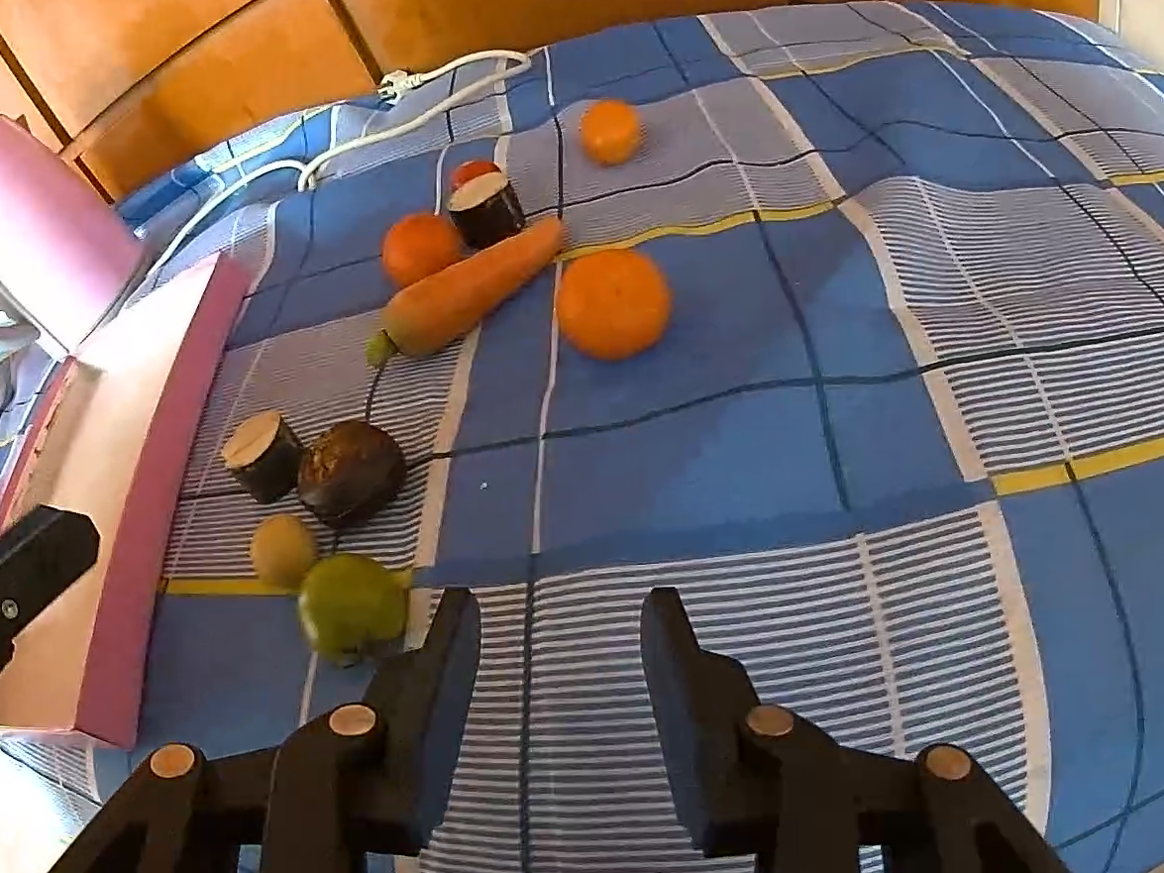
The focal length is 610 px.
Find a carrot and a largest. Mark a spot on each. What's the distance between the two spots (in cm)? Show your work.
Carrot: pixel (472, 300), depth ≈ 24.4 cm
Largest: pixel (611, 303), depth ≈ 20.0 cm
Offset across the image ≈ 5.4 cm
Depth offset = 24.4 - 20.0 = 4.4 cm
Straight-line distance = √(offset across the image² + depth offset²) = √(5.4² + 4.4²) = 7.0 cm
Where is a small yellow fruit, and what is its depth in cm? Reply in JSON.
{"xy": [281, 547], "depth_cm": 19.0}
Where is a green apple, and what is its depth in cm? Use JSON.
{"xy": [352, 603], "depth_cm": 16.1}
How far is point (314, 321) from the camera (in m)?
0.302
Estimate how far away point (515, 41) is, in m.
0.453
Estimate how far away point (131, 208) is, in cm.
51.7
